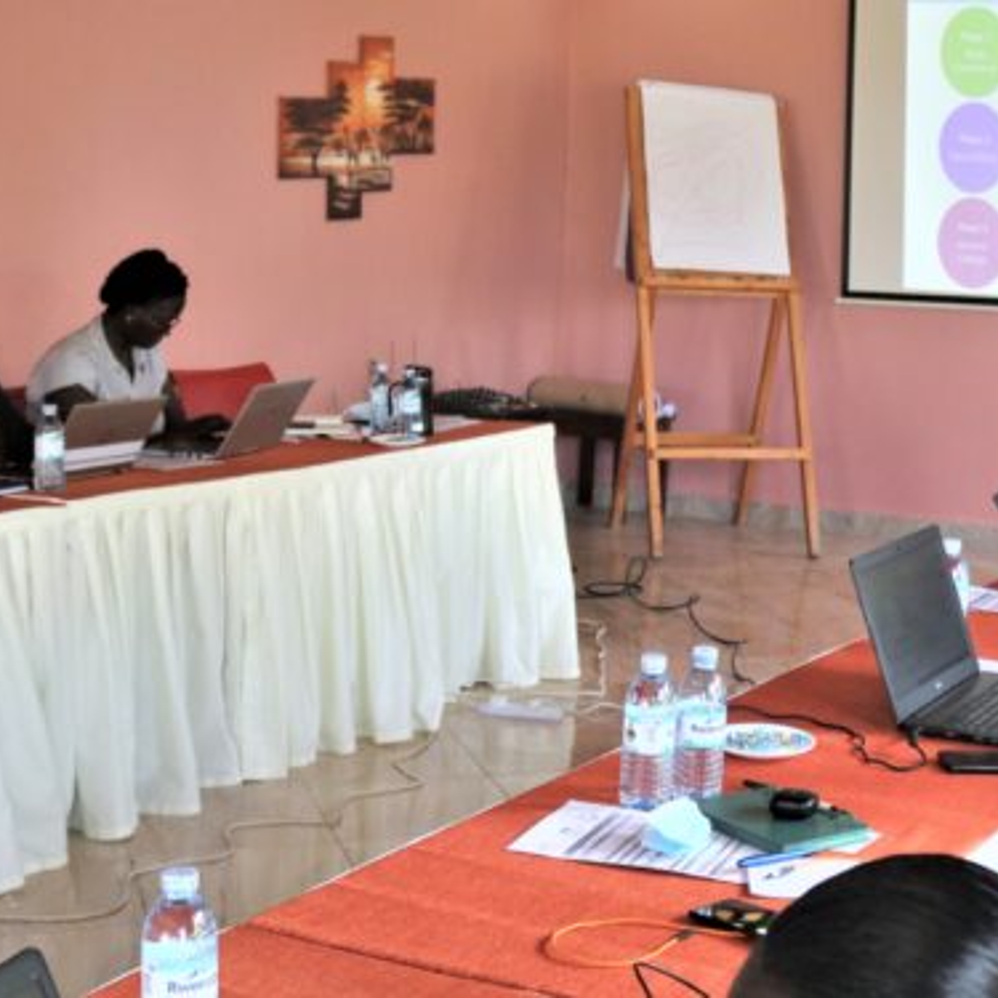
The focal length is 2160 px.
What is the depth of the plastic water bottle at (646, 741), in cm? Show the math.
Opposite edges: (651, 651), (644, 810)
Actual span ≈ 20.9 cm
Span in pixels = √((651 - 644)² + (810 - 651)²) = 159 px
Distance from the camera = focal length × actual span / span in pixels = 2160 × 20.9 / 159 = 283.9 cm
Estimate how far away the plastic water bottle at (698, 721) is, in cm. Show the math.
Opposite edges: (706, 643), (698, 800)
Actual span ≈ 21.1 cm
Span in pixels = √((706 - 698)² + (800 - 643)²) = 157 px
Distance from the camera = focal length × actual span / span in pixels = 2160 × 21.1 / 157 = 290.3 cm
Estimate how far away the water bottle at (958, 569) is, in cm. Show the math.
Opposite edges: (949, 536), (968, 611)
Actual span ≈ 14.4 cm
Span in pixels = √((968 - 949)² + (611 - 536)²) = 77 px
Distance from the camera = focal length × actual span / span in pixels = 2160 × 14.4 / 77 = 403.9 cm
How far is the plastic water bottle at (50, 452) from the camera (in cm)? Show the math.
Opposite edges: (49, 402), (47, 492)
Actual span ≈ 21.4 cm
Span in pixels = √((49 - 47)² + (492 - 402)²) = 90 px
Distance from the camera = focal length × actual span / span in pixels = 2160 × 21.4 / 90 = 513.6 cm
